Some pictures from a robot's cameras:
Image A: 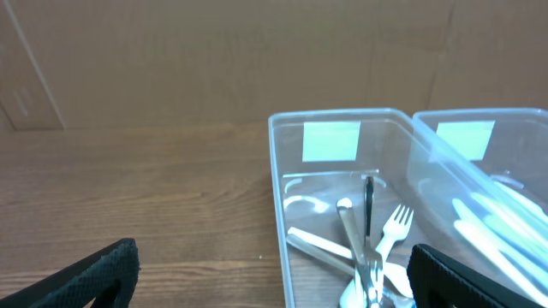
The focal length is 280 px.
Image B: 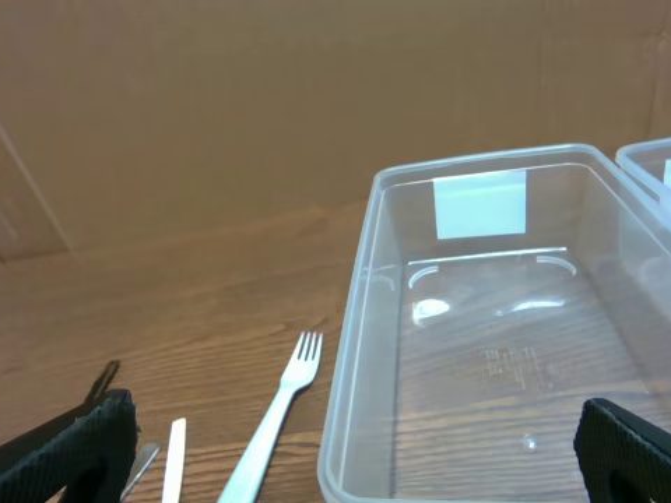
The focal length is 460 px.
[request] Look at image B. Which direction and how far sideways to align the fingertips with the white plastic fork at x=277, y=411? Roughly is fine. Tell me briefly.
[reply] Around 6 cm left.
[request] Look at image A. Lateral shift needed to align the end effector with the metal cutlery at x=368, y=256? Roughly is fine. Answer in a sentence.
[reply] That's 10 cm right.
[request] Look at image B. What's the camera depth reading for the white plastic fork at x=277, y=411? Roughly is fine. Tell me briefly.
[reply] 32 cm from the camera.
